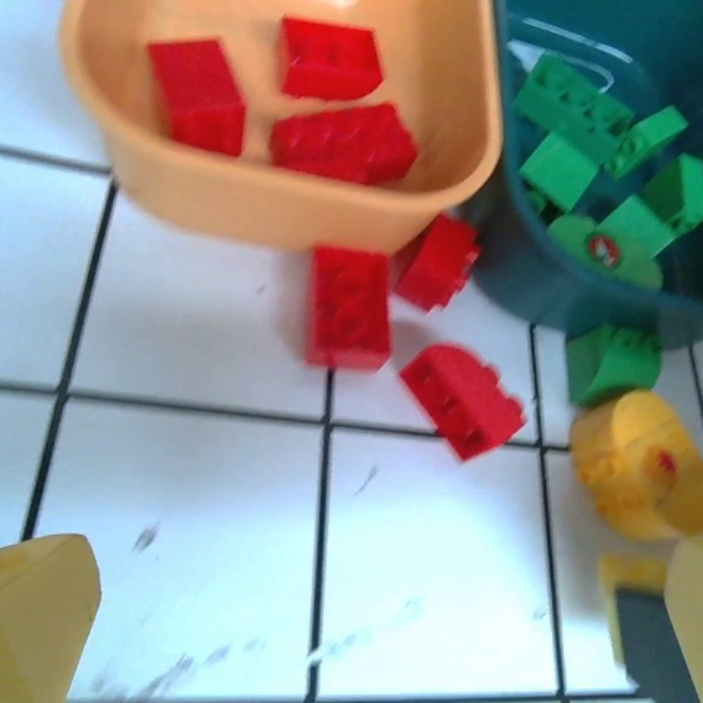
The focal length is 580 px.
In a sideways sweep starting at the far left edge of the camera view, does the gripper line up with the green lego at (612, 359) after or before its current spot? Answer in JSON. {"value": "after"}
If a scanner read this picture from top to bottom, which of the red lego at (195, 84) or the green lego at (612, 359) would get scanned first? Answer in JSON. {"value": "the red lego"}
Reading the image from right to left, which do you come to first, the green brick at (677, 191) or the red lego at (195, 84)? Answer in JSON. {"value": "the green brick"}
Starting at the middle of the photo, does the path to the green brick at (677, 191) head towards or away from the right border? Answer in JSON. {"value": "towards"}
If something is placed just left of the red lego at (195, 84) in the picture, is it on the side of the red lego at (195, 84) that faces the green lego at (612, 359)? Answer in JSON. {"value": "no"}
